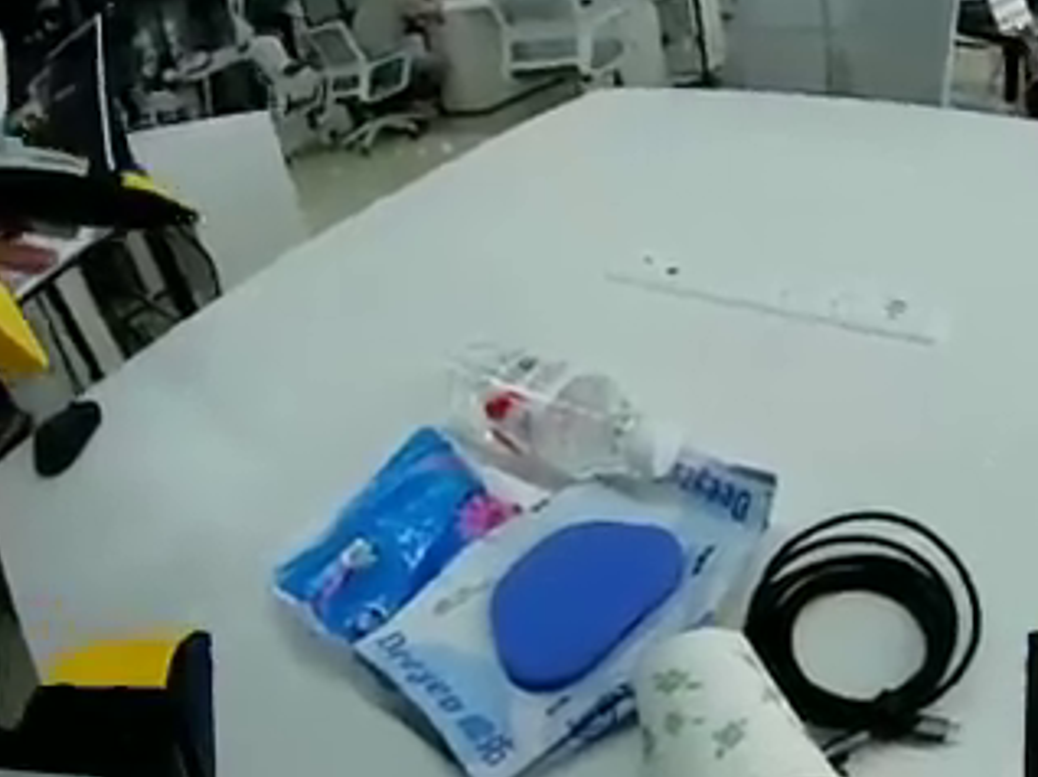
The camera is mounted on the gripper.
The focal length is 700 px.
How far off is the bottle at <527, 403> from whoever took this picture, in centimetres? 41.2
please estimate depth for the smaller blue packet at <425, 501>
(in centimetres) 38.8
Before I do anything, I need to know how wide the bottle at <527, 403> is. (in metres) 0.060
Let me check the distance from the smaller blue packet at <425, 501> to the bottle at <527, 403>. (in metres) 0.084
